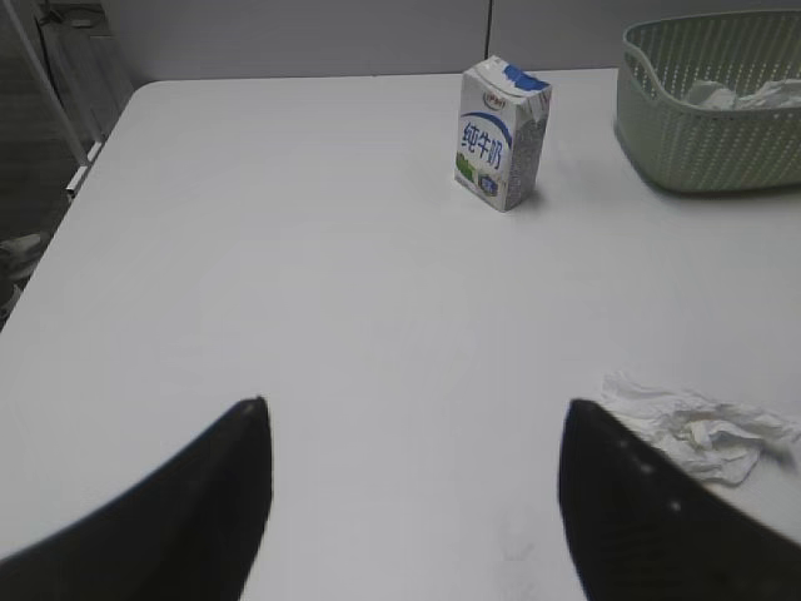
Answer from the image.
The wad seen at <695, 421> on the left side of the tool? No
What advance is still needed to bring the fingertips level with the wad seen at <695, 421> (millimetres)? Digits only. 214
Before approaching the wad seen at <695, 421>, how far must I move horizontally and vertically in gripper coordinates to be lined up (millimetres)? right 168, down 132
